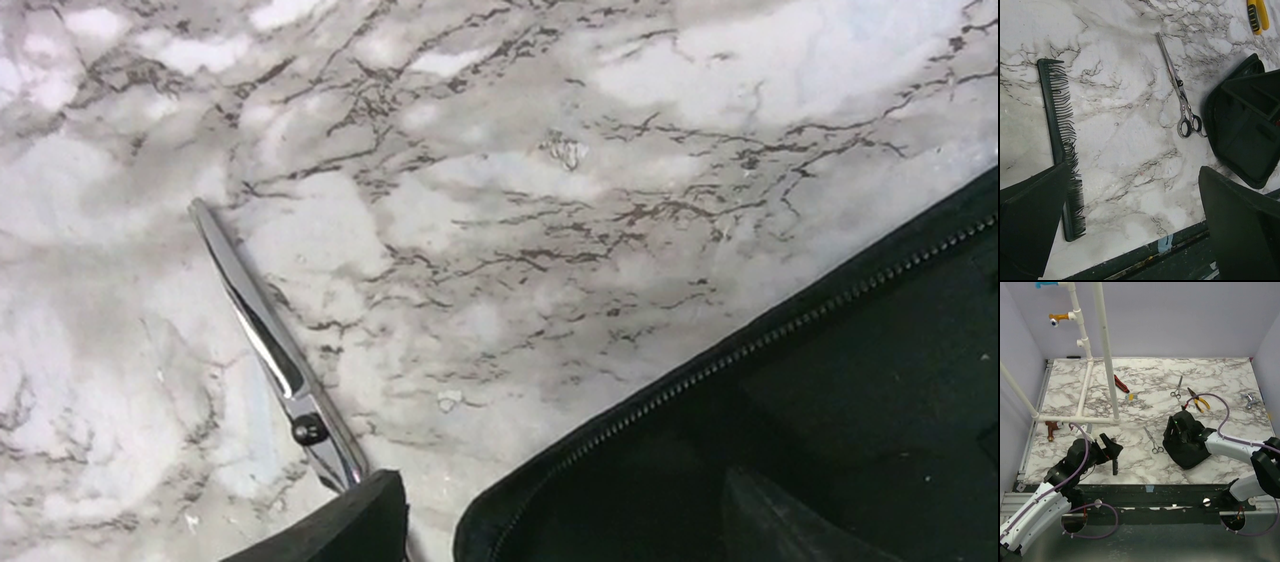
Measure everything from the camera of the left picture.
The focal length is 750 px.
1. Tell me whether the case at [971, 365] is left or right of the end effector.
Right.
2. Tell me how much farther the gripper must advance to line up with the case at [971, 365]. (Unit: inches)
About 0.5 inches.
